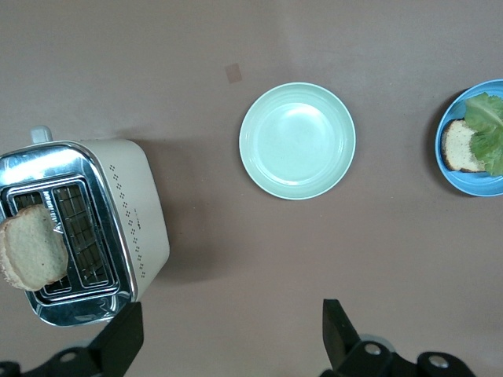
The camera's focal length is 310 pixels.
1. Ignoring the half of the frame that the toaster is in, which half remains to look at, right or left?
Right
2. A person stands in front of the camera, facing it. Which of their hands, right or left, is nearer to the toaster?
Right
